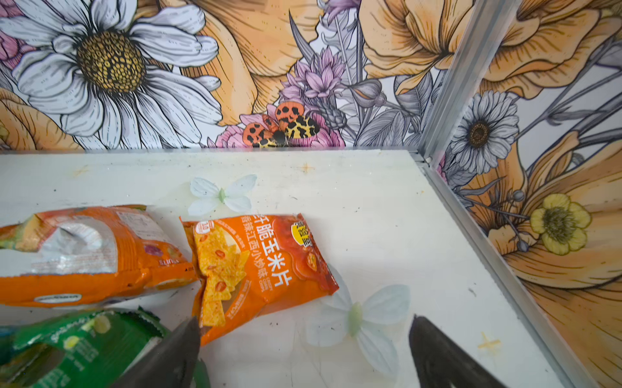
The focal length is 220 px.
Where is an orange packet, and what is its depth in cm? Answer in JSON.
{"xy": [260, 264], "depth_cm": 21.5}
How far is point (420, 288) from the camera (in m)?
0.238
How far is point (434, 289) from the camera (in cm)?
23.7
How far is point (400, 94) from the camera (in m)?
0.400
